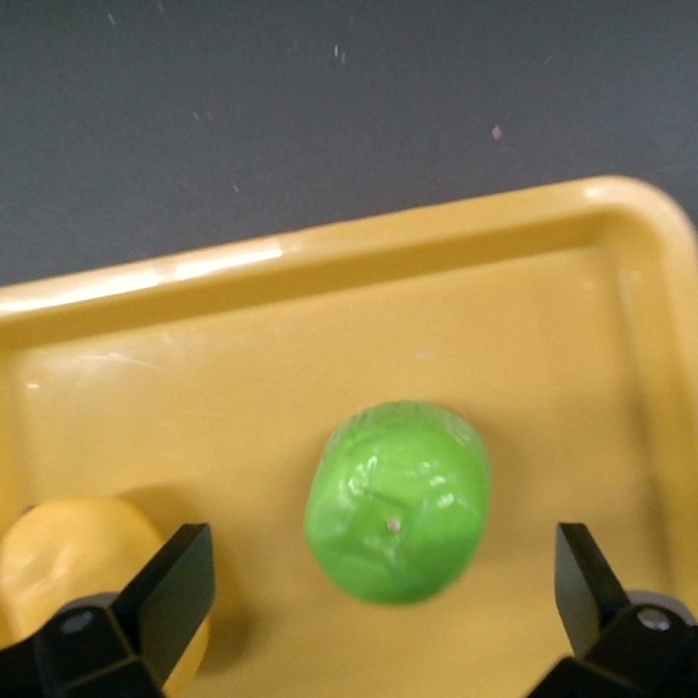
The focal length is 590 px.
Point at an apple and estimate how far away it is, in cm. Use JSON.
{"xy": [398, 501], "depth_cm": 18.9}
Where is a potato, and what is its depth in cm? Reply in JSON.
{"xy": [74, 554], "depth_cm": 20.7}
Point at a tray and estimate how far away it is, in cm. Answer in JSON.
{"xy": [377, 321], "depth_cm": 25.9}
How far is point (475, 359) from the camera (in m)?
0.258
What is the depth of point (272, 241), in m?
0.230
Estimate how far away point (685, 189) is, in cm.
25.9
